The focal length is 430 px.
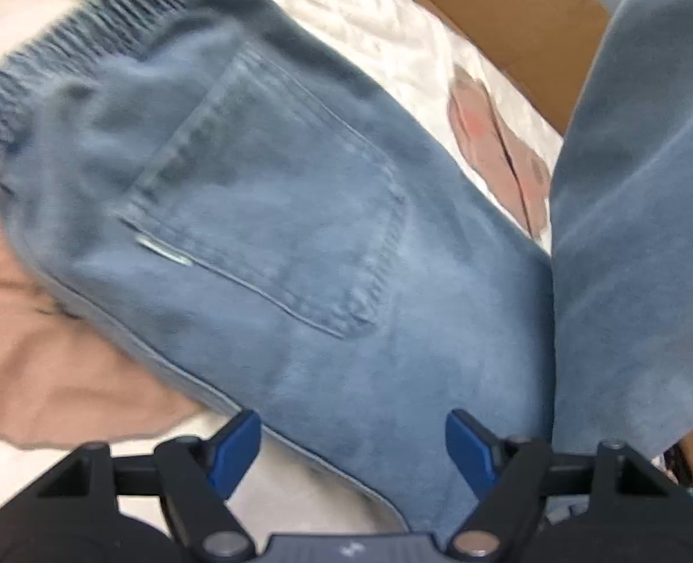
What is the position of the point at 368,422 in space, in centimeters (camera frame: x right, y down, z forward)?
(1.2, 8.0, 23.1)

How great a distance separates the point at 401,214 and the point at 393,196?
1.4 centimetres

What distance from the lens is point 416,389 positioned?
0.26m

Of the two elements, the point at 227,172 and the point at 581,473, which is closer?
the point at 581,473

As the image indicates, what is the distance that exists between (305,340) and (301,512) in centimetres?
9.6

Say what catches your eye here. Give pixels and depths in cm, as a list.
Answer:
- waistband (68, 45): 16.7 cm

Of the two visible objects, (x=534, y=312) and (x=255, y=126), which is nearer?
(x=255, y=126)

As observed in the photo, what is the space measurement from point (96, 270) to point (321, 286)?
0.413 ft

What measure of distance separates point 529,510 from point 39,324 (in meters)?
0.21

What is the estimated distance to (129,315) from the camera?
173 millimetres

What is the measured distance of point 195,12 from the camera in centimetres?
21.4

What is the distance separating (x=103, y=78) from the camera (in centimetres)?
17.9

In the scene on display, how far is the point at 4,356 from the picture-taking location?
6.07 inches

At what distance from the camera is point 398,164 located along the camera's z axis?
12.33 inches

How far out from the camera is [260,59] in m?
0.25

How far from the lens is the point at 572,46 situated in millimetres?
535

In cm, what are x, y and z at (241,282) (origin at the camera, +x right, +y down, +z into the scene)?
(-5.4, 0.0, 21.6)

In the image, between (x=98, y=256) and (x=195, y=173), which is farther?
(x=195, y=173)
